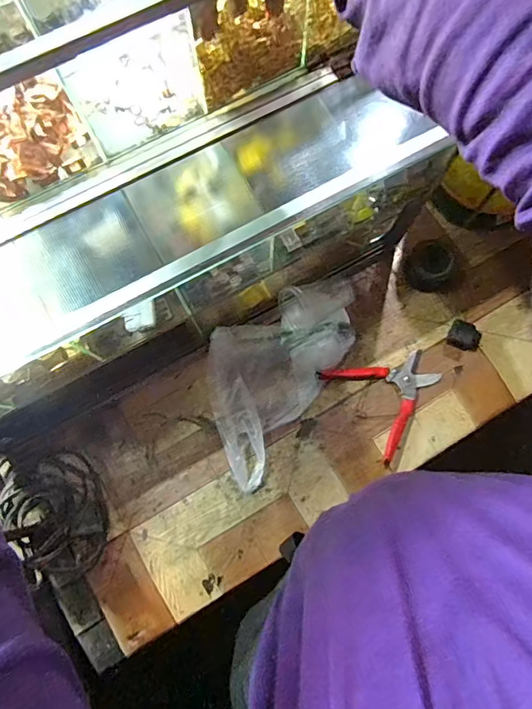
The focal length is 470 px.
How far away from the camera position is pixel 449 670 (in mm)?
235

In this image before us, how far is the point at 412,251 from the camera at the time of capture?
649mm

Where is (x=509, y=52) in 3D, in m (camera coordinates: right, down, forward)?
(0.101, -0.125, 0.193)

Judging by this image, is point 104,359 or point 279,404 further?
point 279,404

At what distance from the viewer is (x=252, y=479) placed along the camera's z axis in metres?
0.592

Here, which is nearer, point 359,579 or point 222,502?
point 359,579

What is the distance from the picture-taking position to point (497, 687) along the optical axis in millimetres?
218

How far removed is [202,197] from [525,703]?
19.43 inches

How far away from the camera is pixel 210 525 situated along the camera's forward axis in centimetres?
58.8

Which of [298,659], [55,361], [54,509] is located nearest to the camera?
[298,659]

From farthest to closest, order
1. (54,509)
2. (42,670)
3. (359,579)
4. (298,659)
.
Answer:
1. (54,509)
2. (359,579)
3. (298,659)
4. (42,670)

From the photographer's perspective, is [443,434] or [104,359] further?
[443,434]

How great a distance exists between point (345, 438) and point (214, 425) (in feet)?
0.567

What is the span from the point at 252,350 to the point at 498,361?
0.332m

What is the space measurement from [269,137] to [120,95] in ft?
0.532

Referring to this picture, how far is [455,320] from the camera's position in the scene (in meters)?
0.631

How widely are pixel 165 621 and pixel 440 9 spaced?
626 millimetres

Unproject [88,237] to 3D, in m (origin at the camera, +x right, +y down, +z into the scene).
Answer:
(-0.182, -0.120, 0.480)

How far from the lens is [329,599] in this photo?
1.062ft

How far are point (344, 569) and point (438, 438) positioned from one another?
327mm

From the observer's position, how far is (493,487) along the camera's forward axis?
14.03 inches

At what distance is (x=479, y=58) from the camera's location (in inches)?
7.94

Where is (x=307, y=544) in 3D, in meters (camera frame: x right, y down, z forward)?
(0.038, 0.174, 0.429)
